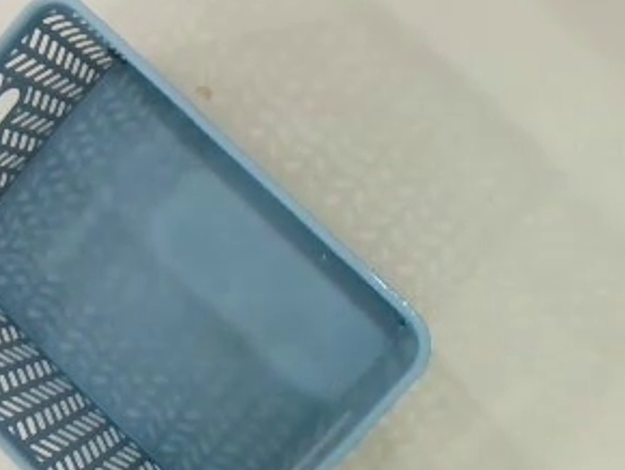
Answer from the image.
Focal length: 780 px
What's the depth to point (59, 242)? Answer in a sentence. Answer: The distance between the lens and point (59, 242) is 544 millimetres.
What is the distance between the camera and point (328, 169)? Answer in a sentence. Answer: The range from the camera to point (328, 169) is 529 millimetres.
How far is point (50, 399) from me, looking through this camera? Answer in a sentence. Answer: Point (50, 399) is at a depth of 503 millimetres.
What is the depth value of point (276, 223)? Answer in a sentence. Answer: The depth of point (276, 223) is 527 millimetres.
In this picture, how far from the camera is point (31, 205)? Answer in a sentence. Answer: The z-distance from the camera to point (31, 205) is 546 millimetres.
